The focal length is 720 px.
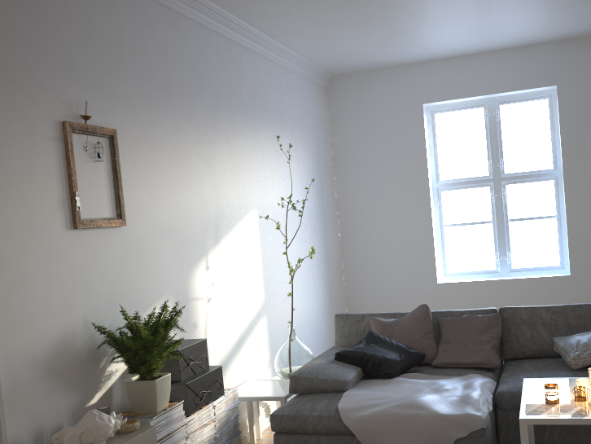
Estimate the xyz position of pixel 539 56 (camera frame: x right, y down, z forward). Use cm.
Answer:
(219, -148, 655)

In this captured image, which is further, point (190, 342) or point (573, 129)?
point (573, 129)

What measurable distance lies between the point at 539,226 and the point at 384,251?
1.48 m

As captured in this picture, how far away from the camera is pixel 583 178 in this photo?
6451mm

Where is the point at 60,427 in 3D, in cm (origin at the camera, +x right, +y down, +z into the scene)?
(-97, 85, 295)

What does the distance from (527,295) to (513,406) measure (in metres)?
3.12

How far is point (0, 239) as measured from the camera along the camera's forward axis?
8.99 ft

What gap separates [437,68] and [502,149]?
988 millimetres

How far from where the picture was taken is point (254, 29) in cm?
521

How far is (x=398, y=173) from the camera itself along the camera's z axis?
6988mm

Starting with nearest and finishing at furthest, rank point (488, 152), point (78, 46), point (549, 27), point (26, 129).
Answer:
point (26, 129) < point (78, 46) < point (549, 27) < point (488, 152)

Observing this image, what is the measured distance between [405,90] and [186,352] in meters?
4.18

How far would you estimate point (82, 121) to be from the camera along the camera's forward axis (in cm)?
331

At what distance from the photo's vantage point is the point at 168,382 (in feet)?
10.9

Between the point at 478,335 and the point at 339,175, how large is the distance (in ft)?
10.2

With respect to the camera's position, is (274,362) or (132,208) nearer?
(132,208)

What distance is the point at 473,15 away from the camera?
538 cm

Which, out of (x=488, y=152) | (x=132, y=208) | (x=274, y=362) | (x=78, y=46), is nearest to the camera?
(x=78, y=46)

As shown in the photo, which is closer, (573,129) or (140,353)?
(140,353)

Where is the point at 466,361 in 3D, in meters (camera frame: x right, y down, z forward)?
(1.02, 0.83, 4.27)

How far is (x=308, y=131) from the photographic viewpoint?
6.52m

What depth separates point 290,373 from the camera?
15.3 ft

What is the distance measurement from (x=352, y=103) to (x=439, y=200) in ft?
4.17
